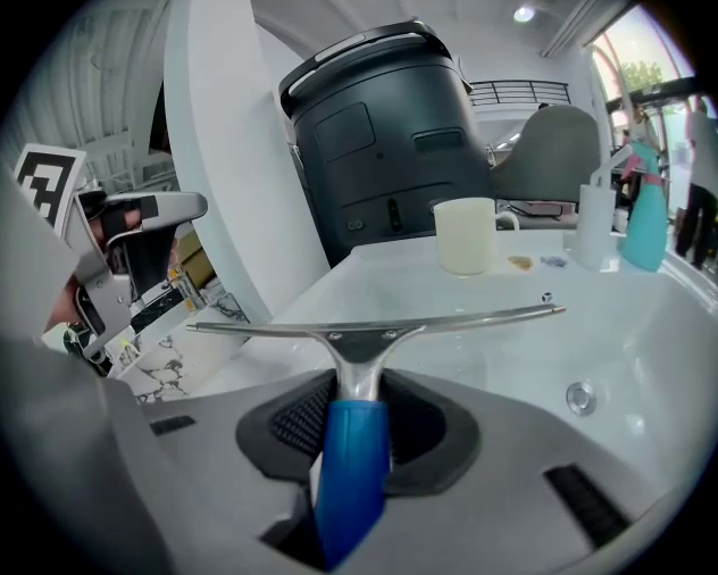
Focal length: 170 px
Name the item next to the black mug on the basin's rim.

The mug is cream, not black; bottles stand to its right.

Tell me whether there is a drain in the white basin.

Yes, a round metal one.

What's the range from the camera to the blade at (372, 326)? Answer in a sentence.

The blade at (372, 326) is at a depth of 11.7 centimetres.

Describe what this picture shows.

A gripper holds a squeegee over a glossy white basin, with a mug and bottles on the rim and a large dark container behind it.

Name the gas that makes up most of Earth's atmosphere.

Nitrogen

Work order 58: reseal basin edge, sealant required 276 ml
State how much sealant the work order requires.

276 ml

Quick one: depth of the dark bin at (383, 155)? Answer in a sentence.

The distance from the camera to the dark bin at (383, 155) comes out to 34.7 centimetres.

